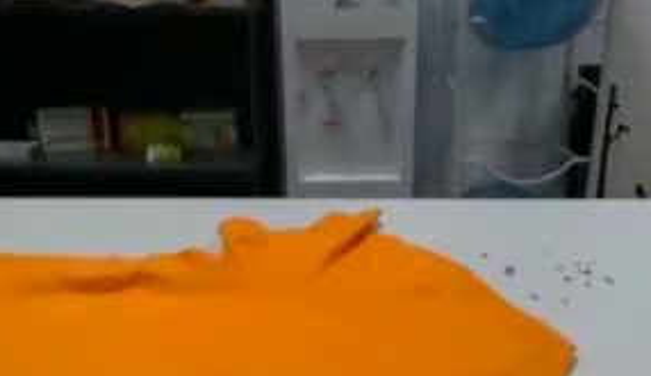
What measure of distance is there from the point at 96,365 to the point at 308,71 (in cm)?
130.6

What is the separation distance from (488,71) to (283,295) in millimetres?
1646

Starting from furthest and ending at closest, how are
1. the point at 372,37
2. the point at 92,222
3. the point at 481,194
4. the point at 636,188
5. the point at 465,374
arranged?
the point at 636,188, the point at 481,194, the point at 372,37, the point at 92,222, the point at 465,374

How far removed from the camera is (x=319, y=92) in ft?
5.59

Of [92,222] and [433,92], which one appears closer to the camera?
[92,222]

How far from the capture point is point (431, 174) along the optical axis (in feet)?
6.28

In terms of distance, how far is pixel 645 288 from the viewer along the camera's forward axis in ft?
1.65

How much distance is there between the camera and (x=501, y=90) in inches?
80.72

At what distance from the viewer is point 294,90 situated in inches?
66.58

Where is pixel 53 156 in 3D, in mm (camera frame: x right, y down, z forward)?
(-697, -79, 1949)

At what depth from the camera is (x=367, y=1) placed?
5.317ft

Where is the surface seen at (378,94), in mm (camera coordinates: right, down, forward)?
(122, -207, 1705)

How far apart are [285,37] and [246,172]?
13.96 inches

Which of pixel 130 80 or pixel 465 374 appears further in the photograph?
pixel 130 80

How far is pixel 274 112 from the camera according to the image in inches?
70.97

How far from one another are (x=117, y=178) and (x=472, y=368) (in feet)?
5.15

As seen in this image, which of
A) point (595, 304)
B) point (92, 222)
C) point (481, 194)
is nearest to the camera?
point (595, 304)

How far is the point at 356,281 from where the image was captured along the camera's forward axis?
520 mm

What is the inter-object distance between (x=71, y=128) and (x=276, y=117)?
0.58 metres

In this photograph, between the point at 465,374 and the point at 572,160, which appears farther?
the point at 572,160

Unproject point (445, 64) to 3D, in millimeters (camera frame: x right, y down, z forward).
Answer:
(298, -301, 1874)

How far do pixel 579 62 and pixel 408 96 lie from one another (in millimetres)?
565

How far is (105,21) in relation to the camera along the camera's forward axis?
195.3cm
